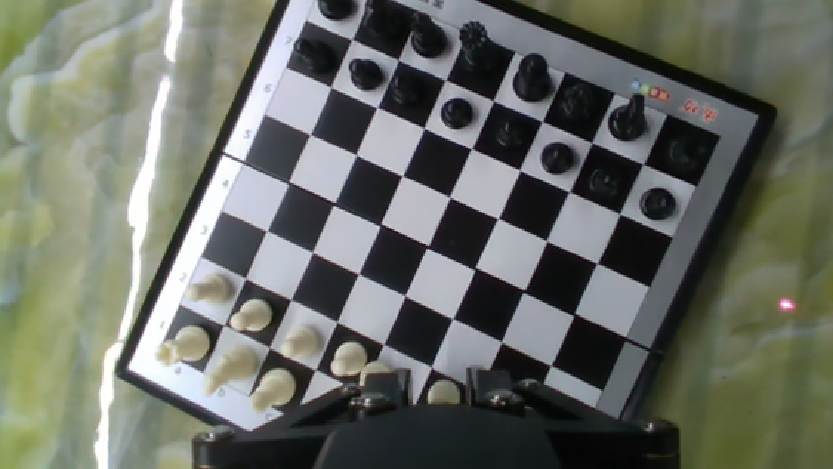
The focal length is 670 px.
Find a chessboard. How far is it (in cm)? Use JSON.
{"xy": [477, 172], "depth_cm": 27.9}
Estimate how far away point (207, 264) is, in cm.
29.1
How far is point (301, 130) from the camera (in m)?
0.29
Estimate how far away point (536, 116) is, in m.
0.28
